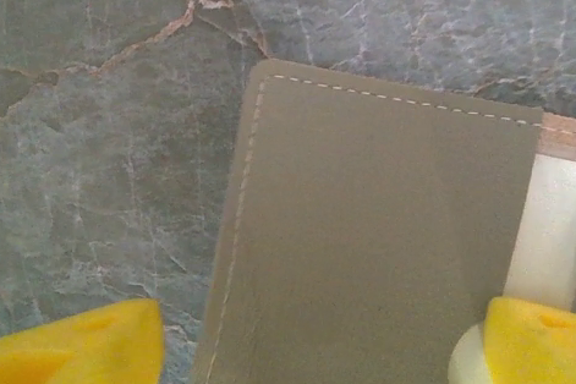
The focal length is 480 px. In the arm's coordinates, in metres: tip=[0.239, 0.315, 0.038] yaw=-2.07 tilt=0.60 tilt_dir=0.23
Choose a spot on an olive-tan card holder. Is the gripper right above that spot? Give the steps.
Olive-tan card holder: at (378, 256)
Spot straight below the gripper: (323, 320)
Error right in the image ≈ 0.010 m
Error up in the image ≈ 0.012 m
Image right, in the arm's axes = (cos(yaw), sin(yaw)) = (cos(-2.07), sin(-2.07)) = (-0.479, -0.878)
Image up, in the arm's axes = (-sin(yaw), cos(yaw)) = (0.878, -0.479)
Move = error right * image right + error up * image up = 0.010 * (-0.479, -0.878) + 0.012 * (0.878, -0.479) = (0.006, -0.015) m
New position = tip + move = (0.239, 0.315) + (0.006, -0.015) = (0.245, 0.300) m
Distance to move = sqrt(0.006^2 + (-0.015)^2) = 0.016 m
Lined up (within 0.02 m)? 0.016 < 0.02, so yes
